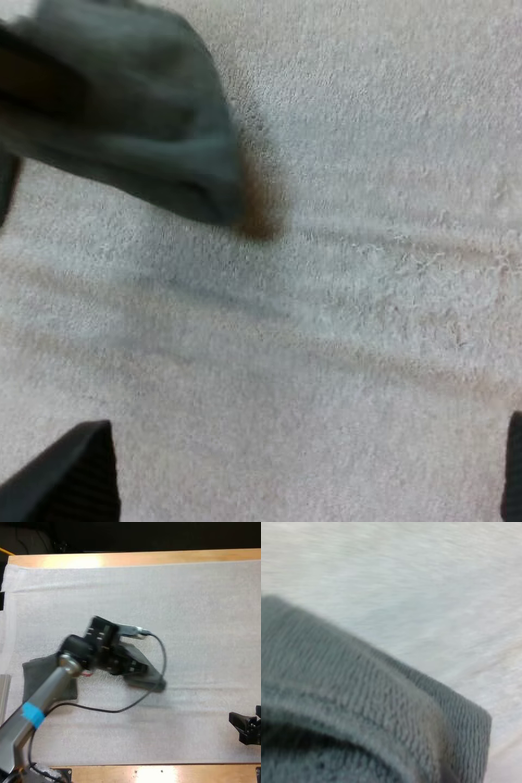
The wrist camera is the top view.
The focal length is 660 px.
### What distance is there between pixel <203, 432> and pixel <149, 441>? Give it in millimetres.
Around 38 mm.

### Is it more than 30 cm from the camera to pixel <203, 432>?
yes

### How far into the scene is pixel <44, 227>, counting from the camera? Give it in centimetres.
About 49.6 cm.

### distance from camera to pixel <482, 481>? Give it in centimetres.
Roughly 30.3 cm.

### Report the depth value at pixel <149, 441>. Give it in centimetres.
Close to 39.7 cm.

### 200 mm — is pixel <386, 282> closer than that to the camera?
no

